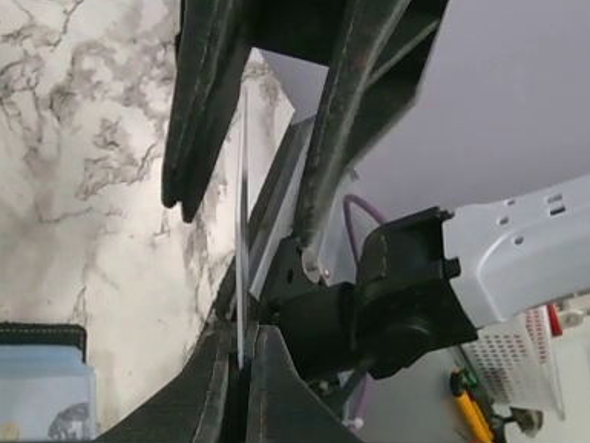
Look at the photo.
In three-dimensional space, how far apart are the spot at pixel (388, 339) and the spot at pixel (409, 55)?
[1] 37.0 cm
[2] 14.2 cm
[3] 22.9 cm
[3] 22.9 cm

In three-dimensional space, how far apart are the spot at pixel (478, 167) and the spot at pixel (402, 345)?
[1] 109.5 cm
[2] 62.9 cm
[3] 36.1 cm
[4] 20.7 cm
[3] 36.1 cm

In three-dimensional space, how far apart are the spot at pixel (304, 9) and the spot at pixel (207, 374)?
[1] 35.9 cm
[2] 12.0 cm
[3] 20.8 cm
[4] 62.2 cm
[2] 12.0 cm

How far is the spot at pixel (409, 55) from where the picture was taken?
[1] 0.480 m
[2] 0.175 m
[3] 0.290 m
[2] 0.175 m

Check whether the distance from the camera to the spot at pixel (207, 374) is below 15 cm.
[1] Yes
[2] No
[1] Yes

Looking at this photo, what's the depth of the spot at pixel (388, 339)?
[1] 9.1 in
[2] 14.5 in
[2] 14.5 in

